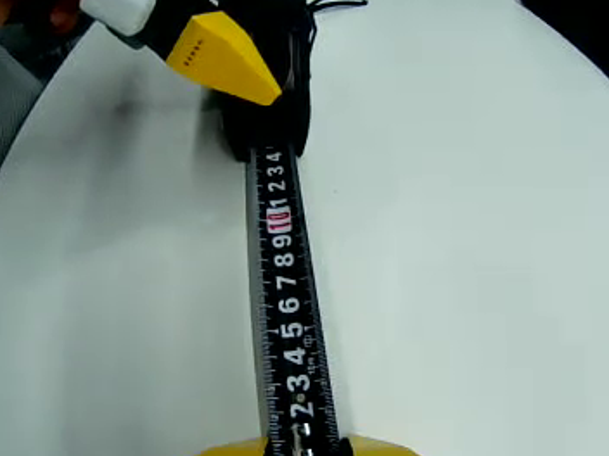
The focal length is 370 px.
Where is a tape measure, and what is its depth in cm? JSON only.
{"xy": [296, 394], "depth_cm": 12.1}
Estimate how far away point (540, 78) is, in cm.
24.1
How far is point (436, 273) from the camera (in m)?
0.155
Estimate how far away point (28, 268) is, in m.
0.162
